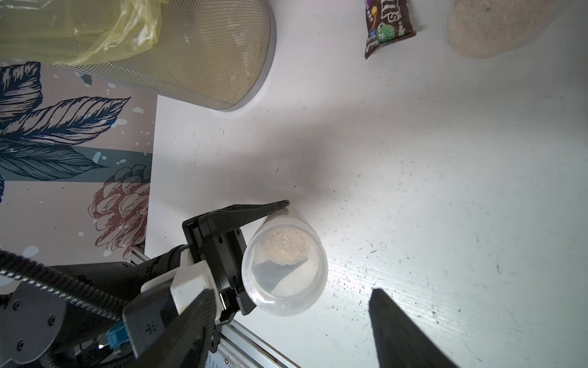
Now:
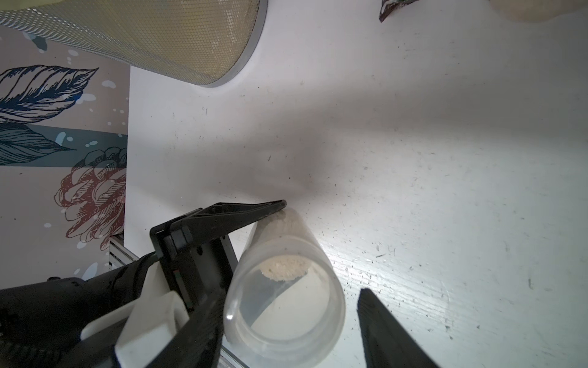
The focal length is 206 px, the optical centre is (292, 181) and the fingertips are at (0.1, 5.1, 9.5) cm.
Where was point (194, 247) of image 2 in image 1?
[216, 236]
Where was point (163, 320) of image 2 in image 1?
[201, 273]
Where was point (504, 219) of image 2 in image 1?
[473, 214]
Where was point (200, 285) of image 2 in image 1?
[221, 267]
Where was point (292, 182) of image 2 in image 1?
[297, 189]
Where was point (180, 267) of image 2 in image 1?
[205, 252]
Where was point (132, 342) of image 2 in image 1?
[181, 285]
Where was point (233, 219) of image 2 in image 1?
[247, 214]
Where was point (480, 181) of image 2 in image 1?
[452, 184]
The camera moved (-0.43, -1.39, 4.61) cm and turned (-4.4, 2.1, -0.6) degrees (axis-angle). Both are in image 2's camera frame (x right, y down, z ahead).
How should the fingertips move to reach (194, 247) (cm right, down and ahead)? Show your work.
In image 1: (216, 236)
Lens distortion: small
Without the rotation = (216, 236) rotated by (4.4, -2.1, 0.6) degrees = (208, 219)
Disparity in y = 219 - 247 = -28 px
Pixels from centre = 219 - 181 = 38 px
Depth = (focal length * move down - pixels from centre * move ahead) / disparity = (206 * (-1.39) - 38 * 4.61) / (-28) = (-286.34 - 175.18) / (-28) = -461.52 / (-28) = 16.5 cm
Right of the camera ~ -7.8 cm
Down from the camera ~ 5.0 cm
From the fingertips = (right, down, depth) - fingertips = (-7.8, 5.0, 16.5) - (0.1, 5.1, 9.5) = (-7.9, -0.1, 7.0) cm
Between the fingers? no
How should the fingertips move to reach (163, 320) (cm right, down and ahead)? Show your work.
In image 1: (201, 273)
Lens distortion: small
Without the rotation = (201, 273) rotated by (4.4, -2.1, 0.6) degrees = (194, 255)
Disparity in y = 255 - 320 = -65 px
Pixels from centre = 255 - 181 = 74 px
Depth = (focal length * move down - pixels from centre * move ahead) / disparity = (206 * (-1.39) - 74 * 4.61) / (-65) = (-286.34 - 341.14) / (-65) = -627.48 / (-65) = 9.7 cm
Right of the camera ~ -6.0 cm
Down from the camera ~ 6.1 cm
From the fingertips = (right, down, depth) - fingertips = (-6.0, 6.1, 9.7) - (0.1, 5.1, 9.5) = (-6.1, 1.0, 0.2) cm
Between the fingers? no
